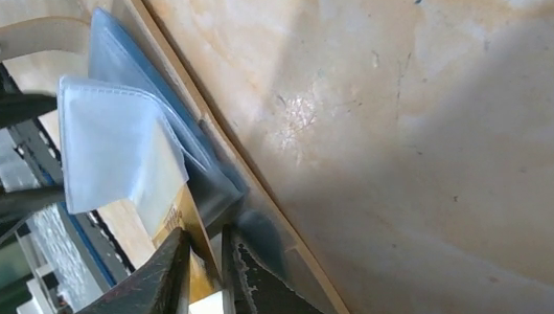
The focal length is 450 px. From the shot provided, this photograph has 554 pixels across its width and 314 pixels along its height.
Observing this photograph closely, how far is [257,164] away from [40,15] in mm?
168

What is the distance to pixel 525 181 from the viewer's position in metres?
0.07

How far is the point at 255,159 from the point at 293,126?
0.071 feet

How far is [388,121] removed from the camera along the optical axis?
84mm

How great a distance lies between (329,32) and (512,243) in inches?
1.84

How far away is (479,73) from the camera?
0.226 ft

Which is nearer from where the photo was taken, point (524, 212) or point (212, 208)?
point (524, 212)

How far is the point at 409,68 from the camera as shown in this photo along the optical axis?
0.251 feet

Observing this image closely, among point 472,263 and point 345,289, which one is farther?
point 345,289

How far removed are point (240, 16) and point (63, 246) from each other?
48.3 cm

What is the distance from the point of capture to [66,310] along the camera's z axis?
85.2 cm

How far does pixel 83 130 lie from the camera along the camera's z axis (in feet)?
0.46

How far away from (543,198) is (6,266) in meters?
5.15

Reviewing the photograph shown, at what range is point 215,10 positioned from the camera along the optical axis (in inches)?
4.26

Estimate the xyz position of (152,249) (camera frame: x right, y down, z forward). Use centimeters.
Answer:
(-6.9, 5.1, 24.0)

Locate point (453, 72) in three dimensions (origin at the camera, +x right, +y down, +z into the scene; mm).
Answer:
(26, -12, 71)

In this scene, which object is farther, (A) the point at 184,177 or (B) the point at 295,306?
(A) the point at 184,177

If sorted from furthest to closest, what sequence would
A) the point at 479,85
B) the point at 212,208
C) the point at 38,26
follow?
the point at 38,26, the point at 212,208, the point at 479,85

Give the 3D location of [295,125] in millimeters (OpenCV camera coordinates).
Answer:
(4, -7, 104)

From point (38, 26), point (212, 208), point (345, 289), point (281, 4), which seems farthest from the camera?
point (38, 26)

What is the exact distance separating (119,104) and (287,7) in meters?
0.07

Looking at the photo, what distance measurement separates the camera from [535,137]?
2.63 inches

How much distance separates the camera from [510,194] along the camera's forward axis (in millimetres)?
73
